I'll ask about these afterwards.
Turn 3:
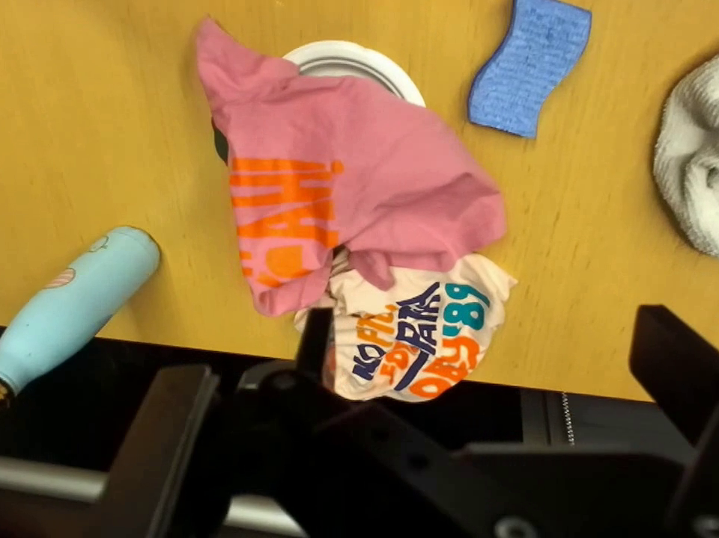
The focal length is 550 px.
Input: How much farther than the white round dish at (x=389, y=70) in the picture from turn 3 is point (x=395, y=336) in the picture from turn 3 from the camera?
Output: about 11 cm
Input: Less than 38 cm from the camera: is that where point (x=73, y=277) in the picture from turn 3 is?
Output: no
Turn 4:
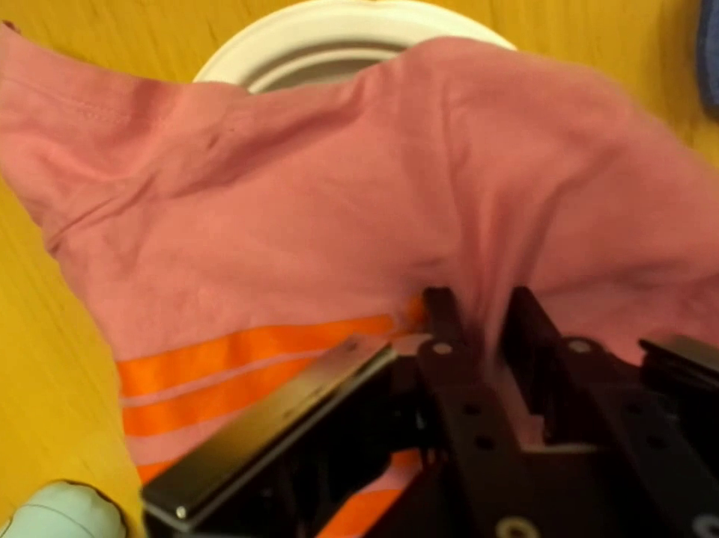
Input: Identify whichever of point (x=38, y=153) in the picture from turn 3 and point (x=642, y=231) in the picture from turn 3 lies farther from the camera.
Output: point (x=38, y=153) in the picture from turn 3
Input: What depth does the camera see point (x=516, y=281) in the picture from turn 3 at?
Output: about 58 cm
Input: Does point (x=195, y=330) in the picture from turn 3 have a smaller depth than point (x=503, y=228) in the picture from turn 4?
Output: no
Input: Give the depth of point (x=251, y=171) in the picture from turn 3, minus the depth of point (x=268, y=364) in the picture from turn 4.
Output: 32 cm
